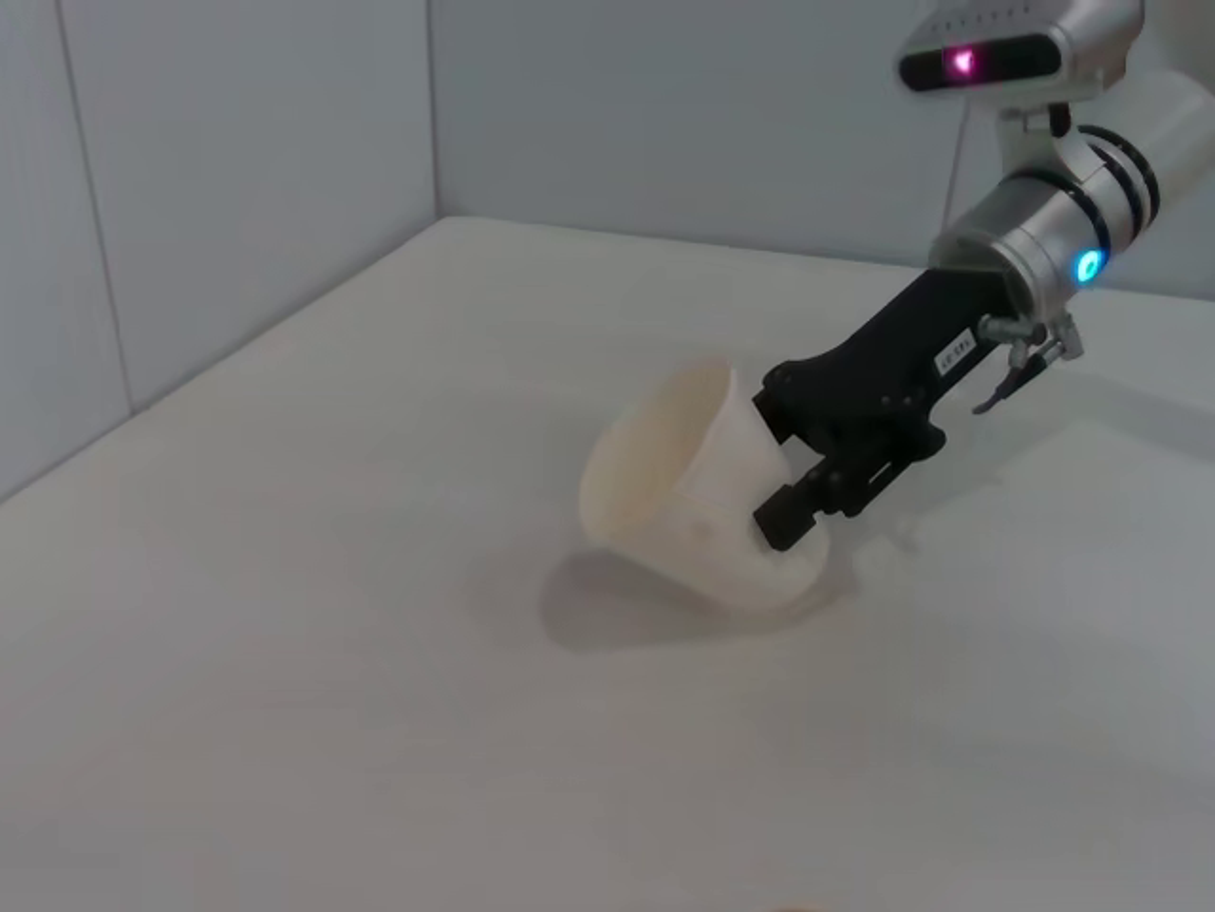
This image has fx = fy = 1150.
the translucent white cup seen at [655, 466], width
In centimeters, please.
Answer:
approximately 7.3 cm
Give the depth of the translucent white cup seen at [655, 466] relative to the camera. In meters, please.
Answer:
approximately 0.473 m
